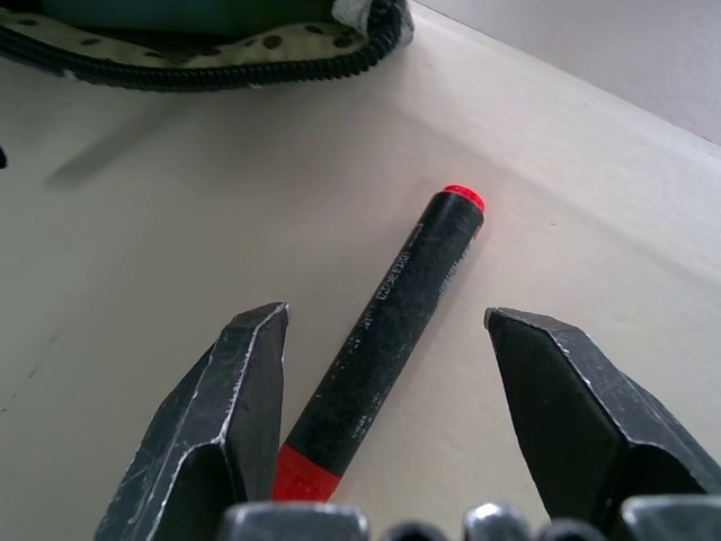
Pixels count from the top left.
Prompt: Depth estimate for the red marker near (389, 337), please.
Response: roughly 0.126 m

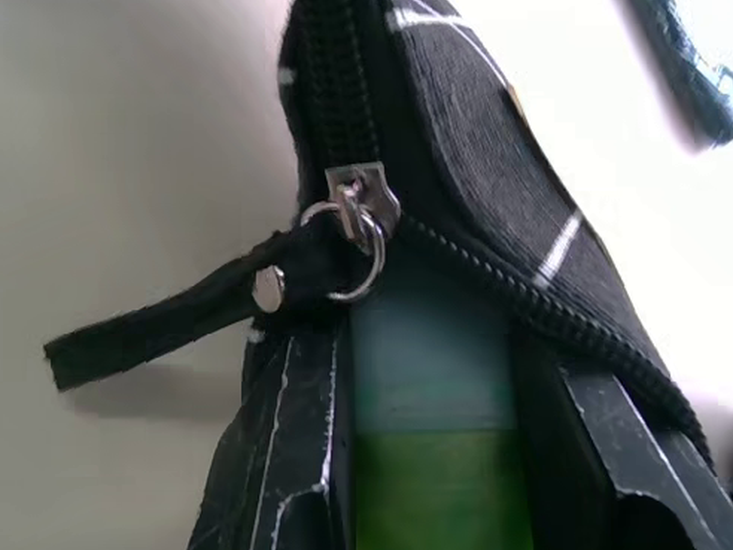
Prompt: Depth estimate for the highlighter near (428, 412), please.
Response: roughly 0.079 m

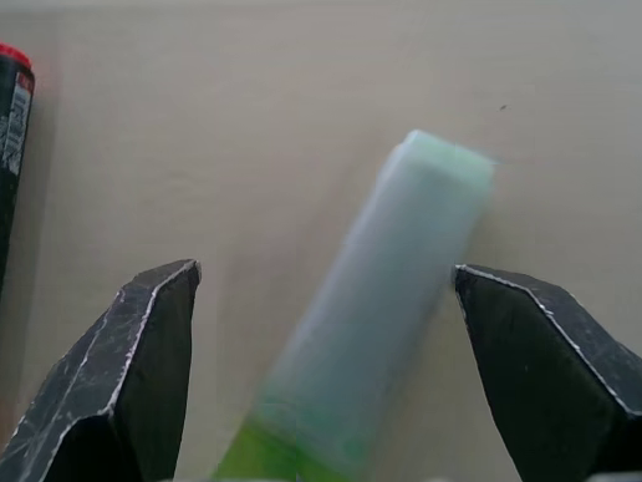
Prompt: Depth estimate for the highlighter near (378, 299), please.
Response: roughly 0.101 m

